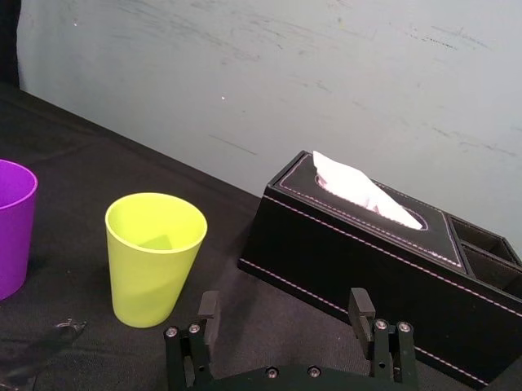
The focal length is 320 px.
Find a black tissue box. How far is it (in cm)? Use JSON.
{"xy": [367, 245], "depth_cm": 25.7}
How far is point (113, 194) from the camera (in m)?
0.354
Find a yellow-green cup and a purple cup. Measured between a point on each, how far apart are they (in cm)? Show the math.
Yellow-green cup: at (152, 257), depth ≈ 18.6 cm
Purple cup: at (12, 224), depth ≈ 18.7 cm
Gap in the image plane ≈ 8.5 cm
Depth gap = 18.7 − 18.6 = 0.1 cm
Total distance = √(gap in the image plane² + depth gap²) = √(8.5² + 0.1²) = 8.5 cm
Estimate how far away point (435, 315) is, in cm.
25.9
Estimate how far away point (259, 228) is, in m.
0.288
